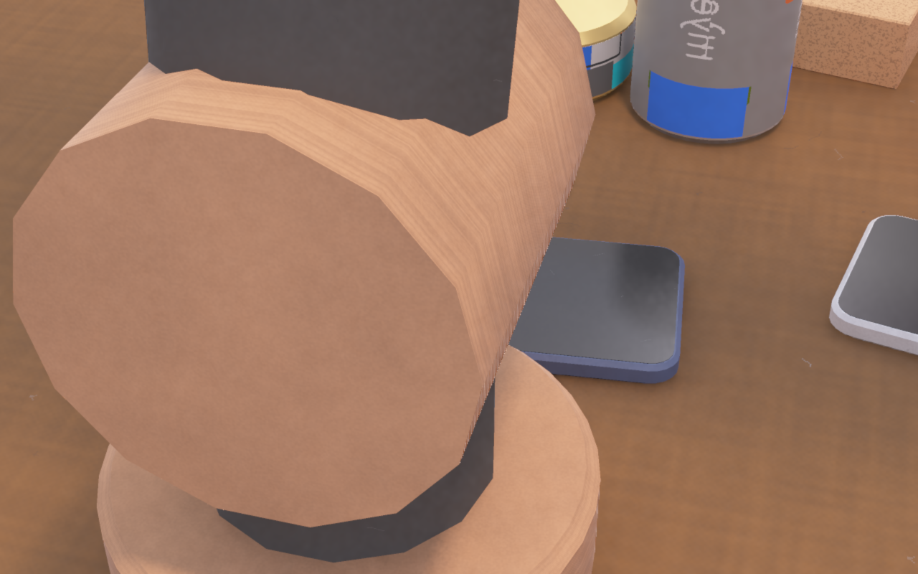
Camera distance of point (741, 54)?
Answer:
~0.543 metres
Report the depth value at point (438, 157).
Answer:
~0.271 metres
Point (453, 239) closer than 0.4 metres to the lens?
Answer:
yes
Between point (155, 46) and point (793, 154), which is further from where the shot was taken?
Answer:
point (793, 154)
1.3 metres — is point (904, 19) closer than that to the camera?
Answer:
yes
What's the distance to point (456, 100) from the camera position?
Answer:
~0.275 metres
